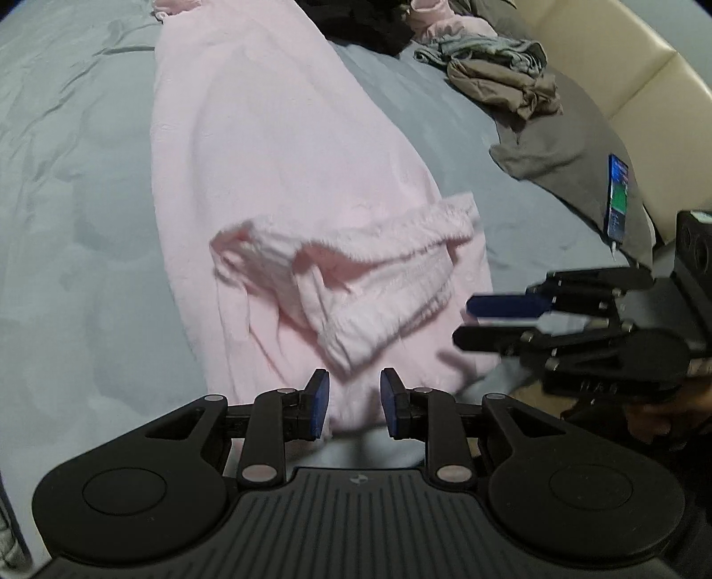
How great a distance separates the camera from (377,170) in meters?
0.273

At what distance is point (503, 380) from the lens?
10.38 inches

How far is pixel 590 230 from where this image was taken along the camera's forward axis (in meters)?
0.463

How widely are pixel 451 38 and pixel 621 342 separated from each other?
623 mm

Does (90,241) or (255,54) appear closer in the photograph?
(90,241)

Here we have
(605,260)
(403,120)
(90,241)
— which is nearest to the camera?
(90,241)

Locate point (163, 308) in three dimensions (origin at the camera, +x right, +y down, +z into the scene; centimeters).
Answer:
(-12.5, 0.8, 18.8)

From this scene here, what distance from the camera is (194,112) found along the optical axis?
0.234m

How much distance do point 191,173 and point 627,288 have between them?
318 millimetres

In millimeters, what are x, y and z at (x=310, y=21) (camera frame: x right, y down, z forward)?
(-69, -411, 364)

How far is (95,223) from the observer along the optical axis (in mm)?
186

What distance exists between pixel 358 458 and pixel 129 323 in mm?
170

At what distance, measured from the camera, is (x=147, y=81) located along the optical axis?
0.254 meters

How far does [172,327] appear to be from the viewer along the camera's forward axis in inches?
7.32

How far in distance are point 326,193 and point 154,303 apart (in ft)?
0.491

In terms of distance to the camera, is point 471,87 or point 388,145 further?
point 471,87

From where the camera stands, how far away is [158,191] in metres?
0.210

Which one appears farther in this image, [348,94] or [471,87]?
[471,87]

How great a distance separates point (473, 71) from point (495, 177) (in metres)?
0.242

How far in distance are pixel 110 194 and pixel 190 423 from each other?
0.221 metres

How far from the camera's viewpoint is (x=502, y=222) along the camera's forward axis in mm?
353

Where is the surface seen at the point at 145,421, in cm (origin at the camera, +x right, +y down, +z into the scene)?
(-12.7, 7.6, 15.8)

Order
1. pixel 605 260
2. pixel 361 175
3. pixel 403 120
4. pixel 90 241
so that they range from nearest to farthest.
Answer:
pixel 90 241, pixel 361 175, pixel 403 120, pixel 605 260
